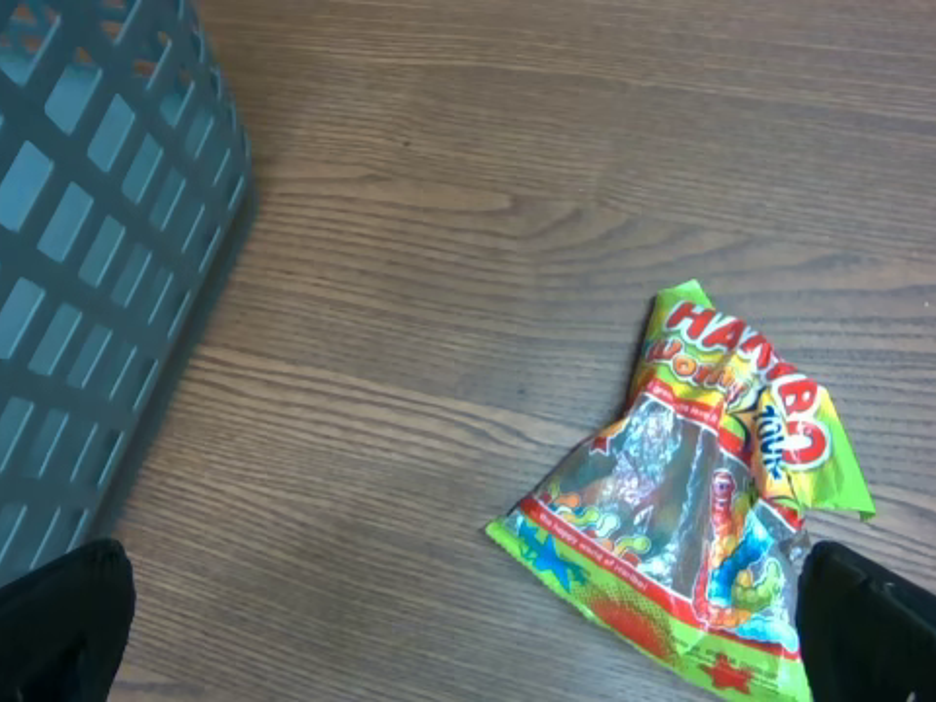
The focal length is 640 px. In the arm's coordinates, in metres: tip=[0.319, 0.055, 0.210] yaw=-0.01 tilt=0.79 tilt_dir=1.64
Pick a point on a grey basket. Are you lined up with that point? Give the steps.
Grey basket: pixel (39, 155)
Spot straight below the gripper: (490, 575)
Error right in the image ≈ -0.136 m
Error up in the image ≈ 0.123 m
Image right, in the arm's axes = (cos(yaw), sin(yaw)) = (cos(-0.01), sin(-0.01)) = (1.000, -0.010)
Image up, in the arm's axes = (-sin(yaw), cos(yaw)) = (0.010, 1.000)
Move = error right × image right + error up × image up = -0.136 × (1.000, -0.010) + 0.123 × (0.010, 1.000) = (-0.135, 0.124) m
Goal = tip + move = (0.319, 0.055) + (-0.135, 0.124) = (0.184, 0.179) m
Length of the move = √((-0.135)² + 0.124²) = 0.183 m
Lined up (within 0.02 m)? 0.183 ≥ 0.02, so no
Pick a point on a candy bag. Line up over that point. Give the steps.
Candy bag: pixel (656, 529)
Spot straight below the gripper: (490, 575)
Error right in the image ≈ 0.071 m
Error up in the image ≈ 0.020 m
Image right, in the arm's axes = (cos(yaw), sin(yaw)) = (cos(-0.01), sin(-0.01)) = (1.000, -0.010)
Image up, in the arm's axes = (-sin(yaw), cos(yaw)) = (0.010, 1.000)
Move = error right × image right + error up × image up = 0.071 × (1.000, -0.010) + 0.020 × (0.010, 1.000) = (0.071, 0.019) m
Goal = tip + move = (0.319, 0.055) + (0.071, 0.019) = (0.390, 0.074) m
Length of the move = √(0.071² + 0.019²) = 0.073 m
Lined up already (within 0.02 m)? 0.073 ≥ 0.02, so no
